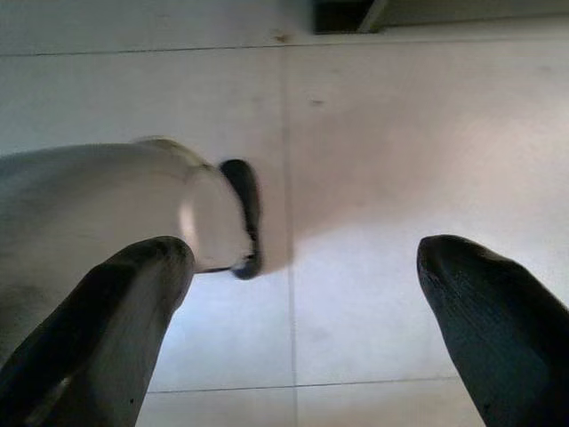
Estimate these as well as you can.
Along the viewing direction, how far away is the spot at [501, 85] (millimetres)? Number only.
589

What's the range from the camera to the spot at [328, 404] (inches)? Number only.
26.2

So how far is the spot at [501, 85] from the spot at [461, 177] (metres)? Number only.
0.162

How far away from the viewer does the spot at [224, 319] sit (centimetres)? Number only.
64.5

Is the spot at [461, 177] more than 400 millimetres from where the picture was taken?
yes

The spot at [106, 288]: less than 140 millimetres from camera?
yes

